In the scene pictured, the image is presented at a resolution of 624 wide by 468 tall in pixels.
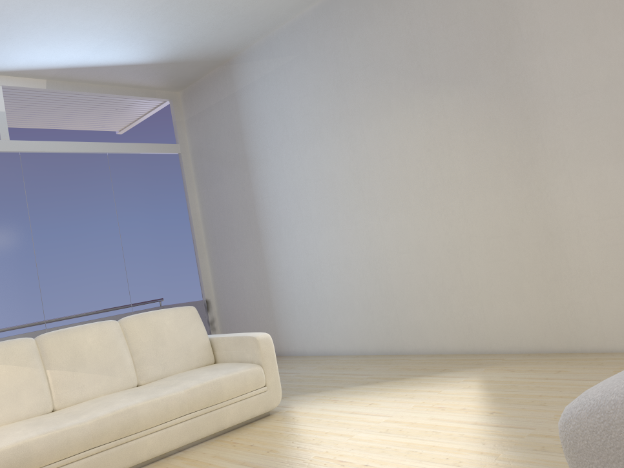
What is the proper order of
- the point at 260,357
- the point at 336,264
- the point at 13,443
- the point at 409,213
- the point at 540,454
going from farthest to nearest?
the point at 336,264, the point at 409,213, the point at 260,357, the point at 13,443, the point at 540,454

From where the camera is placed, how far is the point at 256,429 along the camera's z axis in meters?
3.72

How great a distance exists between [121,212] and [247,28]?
263 cm

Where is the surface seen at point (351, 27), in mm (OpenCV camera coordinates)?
(381, -1986, 5503)

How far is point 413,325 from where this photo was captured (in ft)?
17.4

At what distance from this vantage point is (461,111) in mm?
4765

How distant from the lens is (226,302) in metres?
7.36

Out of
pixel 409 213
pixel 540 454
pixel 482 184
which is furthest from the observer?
pixel 409 213

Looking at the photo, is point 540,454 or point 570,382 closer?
point 540,454

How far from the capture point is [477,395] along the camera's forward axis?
3.62 m

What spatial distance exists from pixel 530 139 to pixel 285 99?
9.18 feet

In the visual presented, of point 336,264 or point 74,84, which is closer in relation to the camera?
point 336,264

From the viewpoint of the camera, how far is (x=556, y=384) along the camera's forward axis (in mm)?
3555

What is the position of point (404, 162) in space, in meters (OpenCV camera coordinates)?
(0.84, -0.65, 5.21)

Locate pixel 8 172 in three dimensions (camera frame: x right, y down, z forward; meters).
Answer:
(-3.24, -0.65, 6.05)

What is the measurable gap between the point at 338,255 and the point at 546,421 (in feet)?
10.5

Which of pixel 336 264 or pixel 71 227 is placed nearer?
pixel 336 264

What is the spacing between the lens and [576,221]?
4.20m

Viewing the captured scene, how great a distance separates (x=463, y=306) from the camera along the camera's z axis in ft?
16.1

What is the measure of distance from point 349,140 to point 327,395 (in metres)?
2.54

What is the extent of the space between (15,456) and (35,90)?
4783 mm

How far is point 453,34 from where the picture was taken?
476 cm

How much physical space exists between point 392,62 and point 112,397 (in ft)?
11.9
